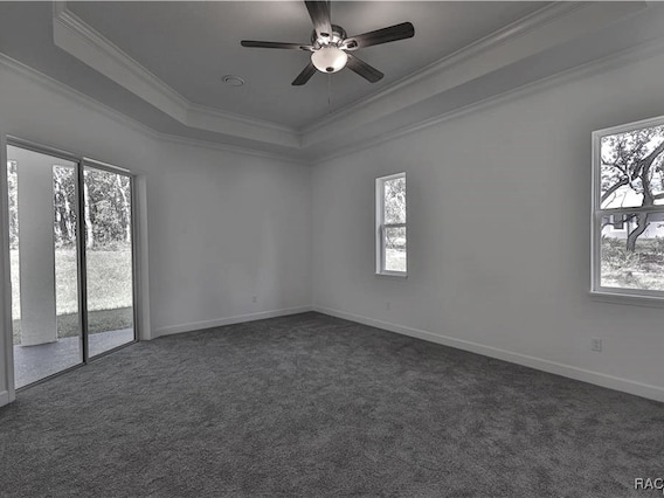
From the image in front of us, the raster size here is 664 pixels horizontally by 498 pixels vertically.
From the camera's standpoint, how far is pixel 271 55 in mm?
3410

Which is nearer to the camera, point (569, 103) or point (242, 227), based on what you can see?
point (569, 103)

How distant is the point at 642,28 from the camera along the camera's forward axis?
2469 millimetres

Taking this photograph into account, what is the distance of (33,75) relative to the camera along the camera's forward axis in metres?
3.16

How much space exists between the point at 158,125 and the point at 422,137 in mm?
3394

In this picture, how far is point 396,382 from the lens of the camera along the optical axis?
3180mm

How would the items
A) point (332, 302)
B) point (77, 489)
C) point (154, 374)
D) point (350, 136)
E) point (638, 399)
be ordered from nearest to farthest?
1. point (77, 489)
2. point (638, 399)
3. point (154, 374)
4. point (350, 136)
5. point (332, 302)

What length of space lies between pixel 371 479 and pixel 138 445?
4.88 feet

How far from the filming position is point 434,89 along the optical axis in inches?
143

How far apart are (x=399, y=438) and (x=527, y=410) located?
3.54ft

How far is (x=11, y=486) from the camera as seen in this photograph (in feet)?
6.34

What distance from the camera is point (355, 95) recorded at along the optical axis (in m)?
4.29

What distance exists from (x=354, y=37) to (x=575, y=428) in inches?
122

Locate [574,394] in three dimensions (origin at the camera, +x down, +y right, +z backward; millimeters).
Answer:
(1202, 2007, -2828)

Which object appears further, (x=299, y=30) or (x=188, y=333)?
(x=188, y=333)

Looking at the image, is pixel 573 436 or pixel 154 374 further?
pixel 154 374

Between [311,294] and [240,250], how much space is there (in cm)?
158

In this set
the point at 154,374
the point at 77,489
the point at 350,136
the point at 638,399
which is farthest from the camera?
the point at 350,136

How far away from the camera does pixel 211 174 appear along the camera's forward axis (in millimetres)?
5392

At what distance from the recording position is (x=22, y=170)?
13.4ft

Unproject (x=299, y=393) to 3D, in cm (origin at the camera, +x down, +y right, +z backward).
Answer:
(123, -27, -301)

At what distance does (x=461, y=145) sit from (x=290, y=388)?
10.6ft

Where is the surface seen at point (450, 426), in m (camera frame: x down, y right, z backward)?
(1.23, 0.83, -2.41)
